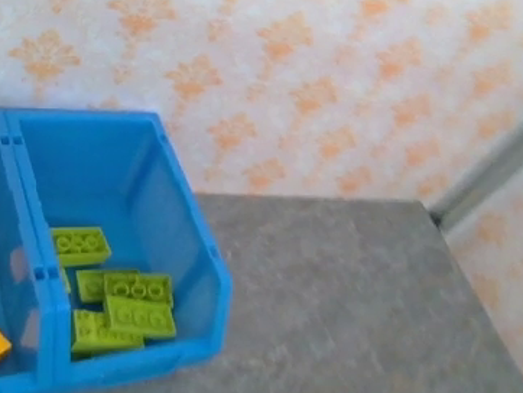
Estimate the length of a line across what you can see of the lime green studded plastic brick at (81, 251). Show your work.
Real size ≈ 3.9 cm
Edges: (80, 227), (82, 265)
Size in pixels = √((82 − 80)² + (265 − 227)²) = 38 px
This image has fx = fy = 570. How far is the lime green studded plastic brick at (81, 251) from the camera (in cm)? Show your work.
Depth = focal length × real size ÷ size in pixels = 570 × 3.9 ÷ 38 = 58.5 cm
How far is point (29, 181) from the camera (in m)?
0.47
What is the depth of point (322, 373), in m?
0.60
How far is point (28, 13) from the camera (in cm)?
45.5
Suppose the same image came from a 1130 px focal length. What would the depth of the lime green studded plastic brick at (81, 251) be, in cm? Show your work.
Depth = focal length × real size ÷ size in pixels = 1130 × 3.9 ÷ 38 = 116.0 cm
